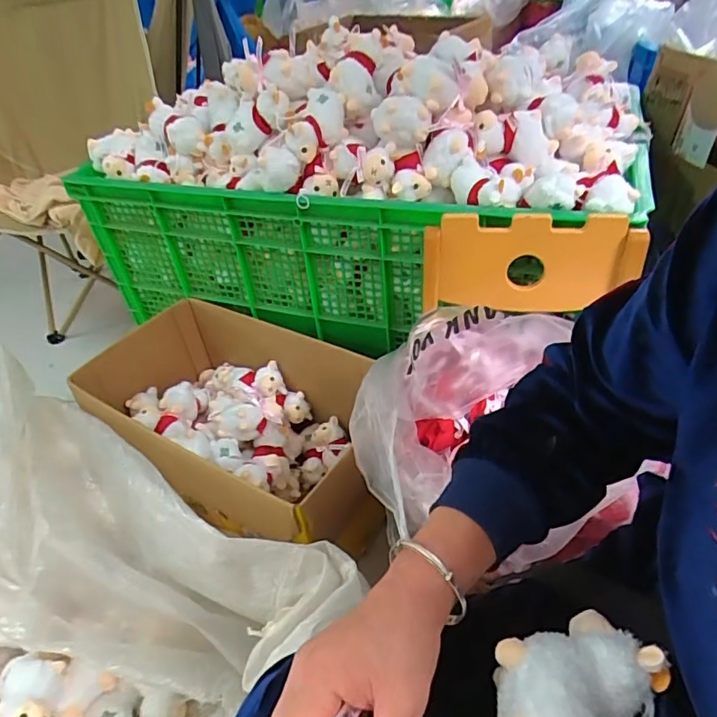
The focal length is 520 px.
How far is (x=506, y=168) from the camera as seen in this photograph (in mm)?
788

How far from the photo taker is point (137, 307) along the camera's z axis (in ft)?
3.751

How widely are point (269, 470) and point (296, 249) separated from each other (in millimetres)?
376

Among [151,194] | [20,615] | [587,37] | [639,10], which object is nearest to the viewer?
[20,615]

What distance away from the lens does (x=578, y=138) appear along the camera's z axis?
77.8 cm

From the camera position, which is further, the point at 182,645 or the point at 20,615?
the point at 182,645

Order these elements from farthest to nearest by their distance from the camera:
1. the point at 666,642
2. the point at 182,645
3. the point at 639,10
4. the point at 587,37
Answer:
the point at 587,37 → the point at 639,10 → the point at 182,645 → the point at 666,642

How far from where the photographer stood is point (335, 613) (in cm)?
55.7

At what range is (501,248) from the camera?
703 mm

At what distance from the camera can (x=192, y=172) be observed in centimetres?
92.8

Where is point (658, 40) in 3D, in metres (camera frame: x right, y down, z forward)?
(0.755, -0.799, 1.307)

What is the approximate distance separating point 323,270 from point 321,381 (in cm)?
21.6

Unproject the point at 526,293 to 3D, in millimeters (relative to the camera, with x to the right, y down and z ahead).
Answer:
(234, -90, 725)

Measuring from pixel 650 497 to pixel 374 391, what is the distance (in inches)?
14.80

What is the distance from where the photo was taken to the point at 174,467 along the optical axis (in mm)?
772

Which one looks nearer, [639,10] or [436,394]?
[436,394]

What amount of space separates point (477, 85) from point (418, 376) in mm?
442

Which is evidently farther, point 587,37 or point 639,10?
point 587,37

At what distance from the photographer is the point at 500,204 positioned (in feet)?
2.383

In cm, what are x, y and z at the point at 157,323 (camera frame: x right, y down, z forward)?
(-39.2, -6.8, 101.5)

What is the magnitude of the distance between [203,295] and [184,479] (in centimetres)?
41.6

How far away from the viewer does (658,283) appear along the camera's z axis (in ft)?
1.067

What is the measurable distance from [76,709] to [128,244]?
0.774 meters
